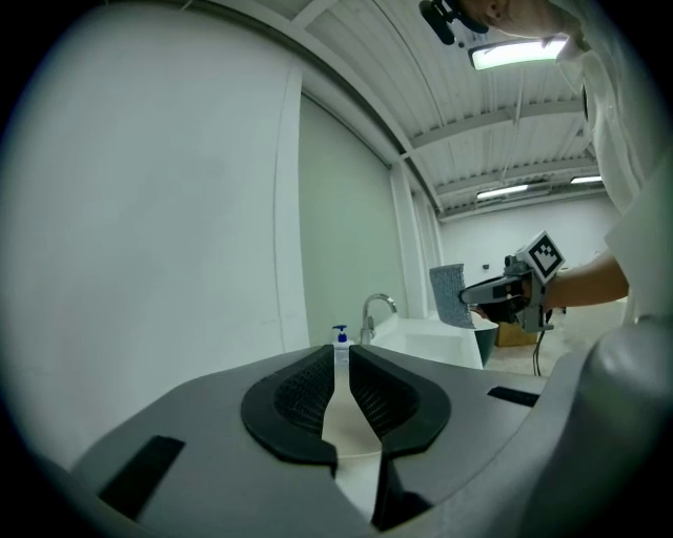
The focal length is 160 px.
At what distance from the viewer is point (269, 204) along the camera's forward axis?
1.489 ft

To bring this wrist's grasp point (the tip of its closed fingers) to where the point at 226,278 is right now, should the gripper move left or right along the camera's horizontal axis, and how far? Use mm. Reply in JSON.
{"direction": "left", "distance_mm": 283}

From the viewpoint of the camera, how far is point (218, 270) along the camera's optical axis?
0.33 meters

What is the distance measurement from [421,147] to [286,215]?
2314mm

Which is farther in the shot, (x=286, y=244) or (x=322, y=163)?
(x=322, y=163)

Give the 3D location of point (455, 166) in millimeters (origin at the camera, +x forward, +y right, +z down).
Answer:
(2260, 2200, -1920)

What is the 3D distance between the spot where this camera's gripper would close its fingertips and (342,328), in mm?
444

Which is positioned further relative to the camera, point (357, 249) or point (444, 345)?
point (357, 249)

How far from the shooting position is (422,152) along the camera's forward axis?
2.02m

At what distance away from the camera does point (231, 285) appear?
1.161ft

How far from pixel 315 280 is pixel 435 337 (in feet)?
2.26

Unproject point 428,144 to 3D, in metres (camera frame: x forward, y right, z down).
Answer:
(1.641, 1.215, -1.680)

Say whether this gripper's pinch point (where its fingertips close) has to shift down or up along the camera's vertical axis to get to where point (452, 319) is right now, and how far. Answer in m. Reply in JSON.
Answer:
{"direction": "down", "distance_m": 0.044}

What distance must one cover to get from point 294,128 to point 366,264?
948mm

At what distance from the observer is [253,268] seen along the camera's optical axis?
40.3 centimetres

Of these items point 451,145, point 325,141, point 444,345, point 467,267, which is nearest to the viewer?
point 444,345

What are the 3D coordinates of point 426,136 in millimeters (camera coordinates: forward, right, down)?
(1618, 1200, -1813)

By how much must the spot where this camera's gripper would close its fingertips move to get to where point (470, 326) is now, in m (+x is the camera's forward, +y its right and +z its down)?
(0.115, 0.227, 0.049)

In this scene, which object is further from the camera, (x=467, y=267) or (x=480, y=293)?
(x=467, y=267)

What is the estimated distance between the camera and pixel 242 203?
0.39 m

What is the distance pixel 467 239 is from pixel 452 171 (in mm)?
2543

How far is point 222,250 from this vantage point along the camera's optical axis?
344 mm

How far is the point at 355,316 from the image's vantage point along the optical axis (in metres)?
1.01

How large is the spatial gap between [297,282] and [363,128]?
1.73 metres

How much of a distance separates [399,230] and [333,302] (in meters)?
1.49

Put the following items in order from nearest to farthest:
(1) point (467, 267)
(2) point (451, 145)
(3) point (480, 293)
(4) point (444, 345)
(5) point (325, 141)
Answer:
(3) point (480, 293), (4) point (444, 345), (5) point (325, 141), (2) point (451, 145), (1) point (467, 267)

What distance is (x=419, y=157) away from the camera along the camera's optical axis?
2055mm
